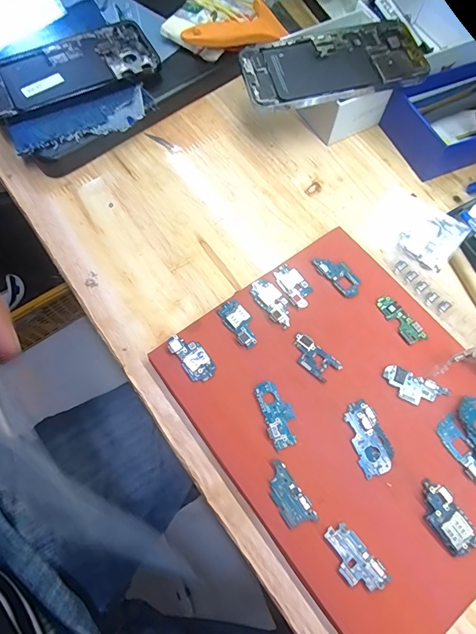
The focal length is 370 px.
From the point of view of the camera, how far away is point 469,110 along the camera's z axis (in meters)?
0.370

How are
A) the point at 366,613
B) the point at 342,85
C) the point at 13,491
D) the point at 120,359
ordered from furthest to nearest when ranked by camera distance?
the point at 13,491, the point at 342,85, the point at 120,359, the point at 366,613

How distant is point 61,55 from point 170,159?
0.137m

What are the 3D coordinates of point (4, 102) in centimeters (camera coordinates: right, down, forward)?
(-20.1, -18.5, 32.1)

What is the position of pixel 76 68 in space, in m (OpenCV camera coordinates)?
(-0.149, -0.229, 0.343)

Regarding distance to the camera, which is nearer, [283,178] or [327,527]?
[327,527]

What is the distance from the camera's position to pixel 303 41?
0.338 m

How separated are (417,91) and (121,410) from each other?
0.427 metres

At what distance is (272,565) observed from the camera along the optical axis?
235 millimetres

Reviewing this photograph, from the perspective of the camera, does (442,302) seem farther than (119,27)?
No

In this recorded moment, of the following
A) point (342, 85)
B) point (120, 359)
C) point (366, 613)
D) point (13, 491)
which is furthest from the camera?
point (13, 491)

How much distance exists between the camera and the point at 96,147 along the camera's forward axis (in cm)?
33.7

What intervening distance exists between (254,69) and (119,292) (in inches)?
9.01

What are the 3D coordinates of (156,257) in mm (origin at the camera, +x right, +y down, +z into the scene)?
(-68, -49, 311)

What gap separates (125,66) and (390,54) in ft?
0.788

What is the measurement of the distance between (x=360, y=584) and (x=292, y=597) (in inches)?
1.67

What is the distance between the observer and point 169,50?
1.201 feet

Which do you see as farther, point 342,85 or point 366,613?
point 342,85

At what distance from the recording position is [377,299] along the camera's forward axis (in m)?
0.295

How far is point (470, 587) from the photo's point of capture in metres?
0.227

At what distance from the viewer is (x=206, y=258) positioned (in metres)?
0.313

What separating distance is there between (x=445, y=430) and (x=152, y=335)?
0.222 metres

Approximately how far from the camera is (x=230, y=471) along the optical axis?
247 mm
